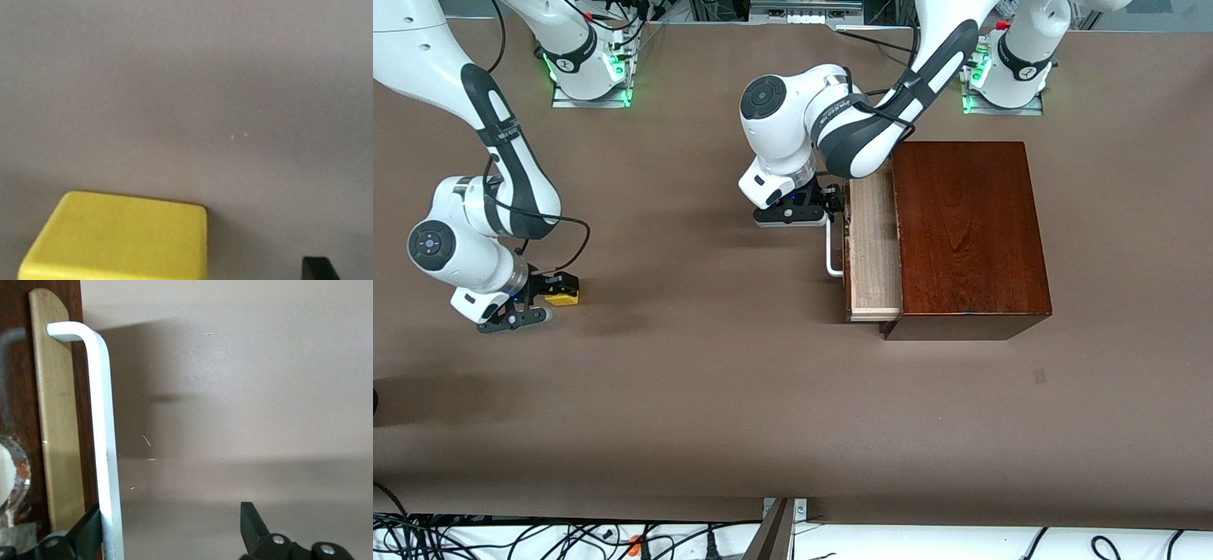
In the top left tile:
Operator: Need depth of pixel <335, 255> from the camera.
Robot: Approximately 7.4 inches
Operator: Along the viewing direction, how far away is pixel <51, 18>?
Robot: Approximately 6.5 inches
Operator: Estimate the camera's range to pixel <303, 207>.
Robot: Approximately 7.2 inches
Operator: Give me the depth of pixel <169, 76>.
Robot: Approximately 6.7 inches
Operator: Please estimate how far pixel <189, 217> lies from pixel <335, 255>.
Robot: Approximately 2.2 inches
Operator: Can you measure pixel <169, 76> to pixel <314, 148>?
Robot: Approximately 2.1 inches
Operator: Straight-line distance, pixel <246, 83> to pixel <303, 207>?
Robot: Approximately 1.9 inches
Operator: Camera-to-pixel <314, 148> range?
Robot: Approximately 6.9 inches
